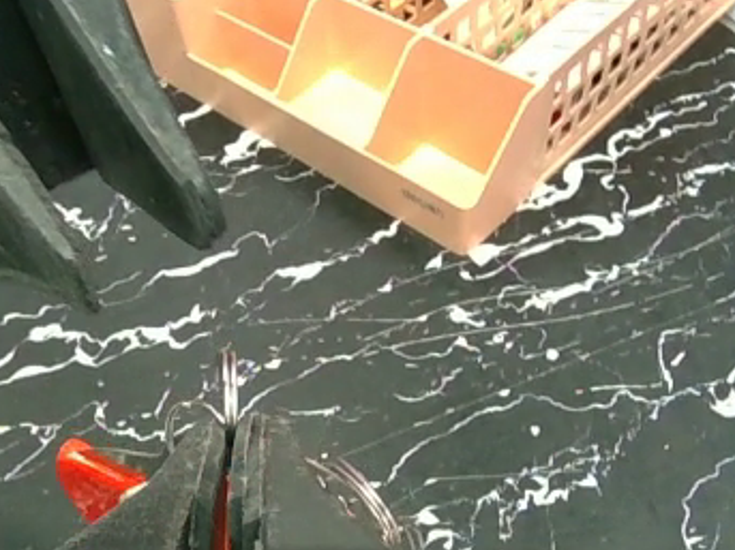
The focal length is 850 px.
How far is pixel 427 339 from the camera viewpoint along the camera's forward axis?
1.575 ft

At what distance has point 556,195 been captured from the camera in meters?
0.543

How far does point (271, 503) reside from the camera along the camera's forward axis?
9.7cm

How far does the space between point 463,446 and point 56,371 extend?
0.785 feet

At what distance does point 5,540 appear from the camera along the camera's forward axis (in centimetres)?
41.4

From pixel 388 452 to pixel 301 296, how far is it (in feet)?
0.383

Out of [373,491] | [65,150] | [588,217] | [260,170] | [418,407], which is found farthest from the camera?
[260,170]

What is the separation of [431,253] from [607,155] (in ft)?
0.452

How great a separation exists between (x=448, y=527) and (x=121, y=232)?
28.9cm

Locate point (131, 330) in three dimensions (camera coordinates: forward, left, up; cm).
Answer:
(49.6, 14.2, -3.3)

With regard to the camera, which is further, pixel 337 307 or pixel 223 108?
pixel 223 108

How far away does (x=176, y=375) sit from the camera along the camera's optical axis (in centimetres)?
47.4

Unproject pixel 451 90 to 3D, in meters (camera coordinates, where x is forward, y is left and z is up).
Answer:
(0.521, -0.049, 0.109)

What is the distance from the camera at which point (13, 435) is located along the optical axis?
45.4cm

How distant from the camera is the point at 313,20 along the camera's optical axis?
0.546 meters

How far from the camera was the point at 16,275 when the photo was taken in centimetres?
16.8

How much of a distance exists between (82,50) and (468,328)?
1.142 feet

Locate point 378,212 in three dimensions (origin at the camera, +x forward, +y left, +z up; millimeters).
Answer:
(544, -6, 39)

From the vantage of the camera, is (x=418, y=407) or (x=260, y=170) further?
(x=260, y=170)

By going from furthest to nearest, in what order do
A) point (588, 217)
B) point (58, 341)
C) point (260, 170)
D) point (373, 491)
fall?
point (260, 170), point (588, 217), point (58, 341), point (373, 491)

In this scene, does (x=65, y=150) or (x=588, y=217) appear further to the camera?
(x=588, y=217)

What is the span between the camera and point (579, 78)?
1.692 ft

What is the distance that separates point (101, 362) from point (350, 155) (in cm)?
19.7
